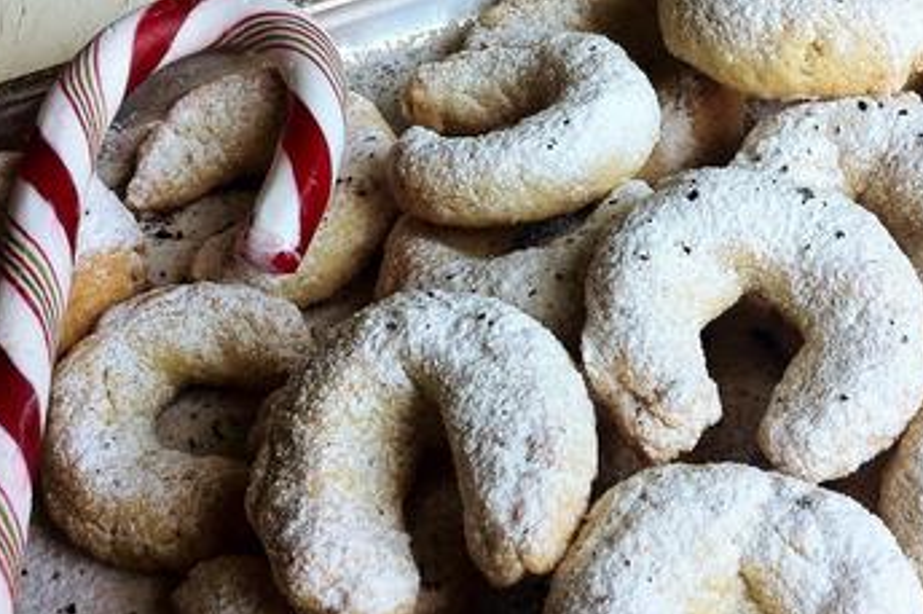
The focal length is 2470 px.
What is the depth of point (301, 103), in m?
0.413
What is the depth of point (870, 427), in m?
0.362
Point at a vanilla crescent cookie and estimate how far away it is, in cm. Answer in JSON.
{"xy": [387, 441], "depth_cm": 36.6}
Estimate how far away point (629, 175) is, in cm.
41.0
